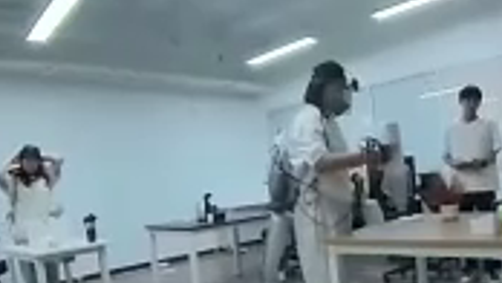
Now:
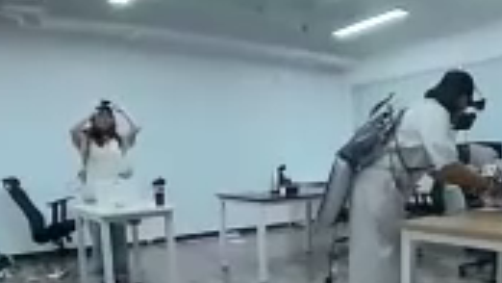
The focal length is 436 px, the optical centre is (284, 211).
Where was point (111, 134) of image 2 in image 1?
[38, 174]
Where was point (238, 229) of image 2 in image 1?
[169, 259]
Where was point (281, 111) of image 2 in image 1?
[199, 139]
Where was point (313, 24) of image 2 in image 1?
[227, 54]
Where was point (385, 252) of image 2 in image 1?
[317, 265]
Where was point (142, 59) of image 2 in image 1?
[57, 94]
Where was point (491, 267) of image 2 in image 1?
[412, 271]
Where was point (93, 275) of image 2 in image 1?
out of view
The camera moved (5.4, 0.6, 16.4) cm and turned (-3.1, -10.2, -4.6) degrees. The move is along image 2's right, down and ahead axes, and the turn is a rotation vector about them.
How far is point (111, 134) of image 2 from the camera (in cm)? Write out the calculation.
Same point in image 1: (38, 174)
Lens distortion: too large to triangulate
Estimated depth ≈ 358.0 cm
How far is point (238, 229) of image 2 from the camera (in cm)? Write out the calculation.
Same point in image 1: (169, 259)
Lens distortion: small
Without the rotation = (169, 259) rotated by (3.1, 10.2, 4.6) degrees = (247, 228)
Disparity in x = 247 - 238 = 9 px, too small to triangulate
Estimated depth ≈ 575.7 cm
